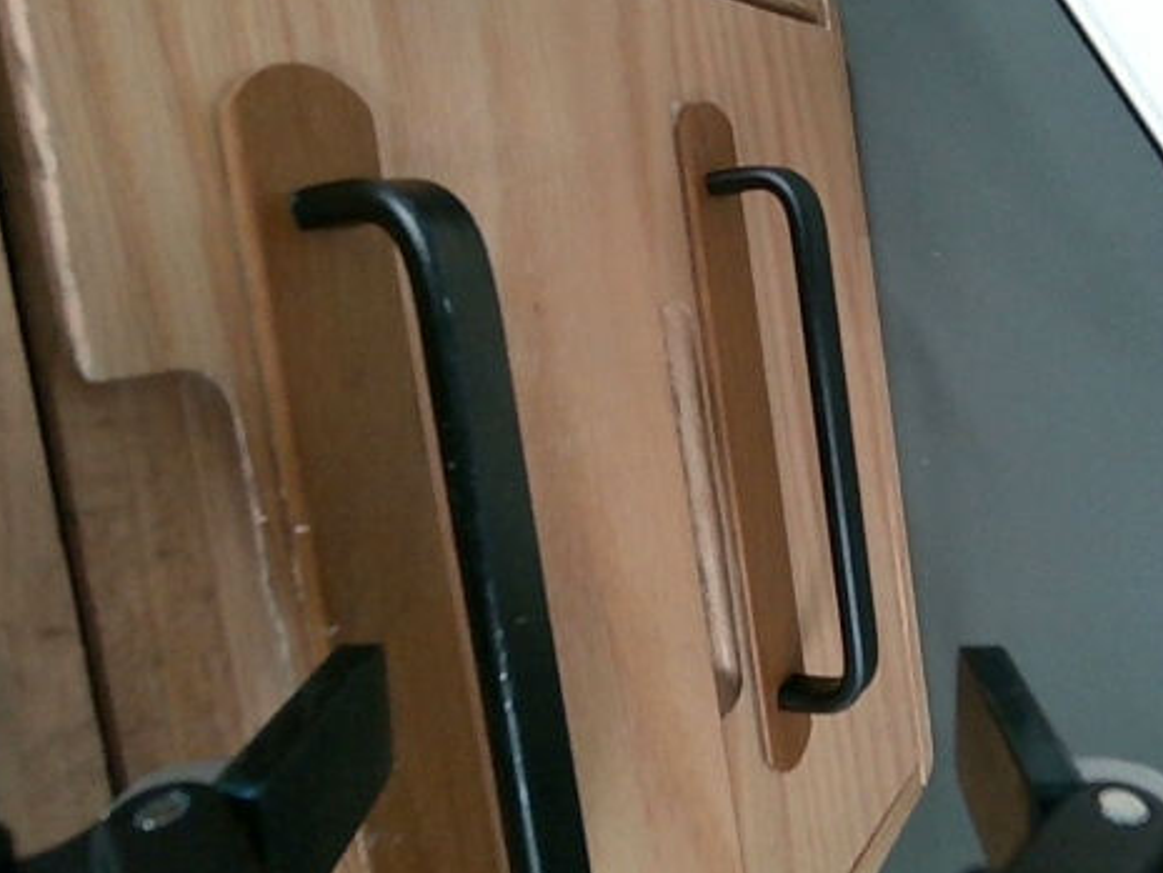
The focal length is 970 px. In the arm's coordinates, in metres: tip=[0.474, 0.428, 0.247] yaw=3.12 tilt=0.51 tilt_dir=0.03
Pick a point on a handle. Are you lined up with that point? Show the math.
Handle: pixel (806, 694)
Going straight down, the gripper lands at: (1027, 372)
Gap right in the image ~ -0.037 m
Gap up in the image ~ -0.082 m
Image right, in the arm's axes = (cos(yaw), sin(yaw)) = (cos(3.12), sin(3.12)) = (-1.000, 0.022)
Image up, in the arm's axes = (-sin(yaw), cos(yaw)) = (-0.022, -1.000)
Move = gap right * image right + gap up * image up = -0.037 * (-1.000, 0.022) + (-0.082) * (-0.022, -1.000) = (0.039, 0.081) m
Target = tip + move = (0.474, 0.428) + (0.039, 0.081) = (0.513, 0.509) m
Length of the move = sqrt(0.039**2 + 0.081**2) = 0.090 m
Lined up (within 0.02 m)? 0.090 >= 0.02, so no
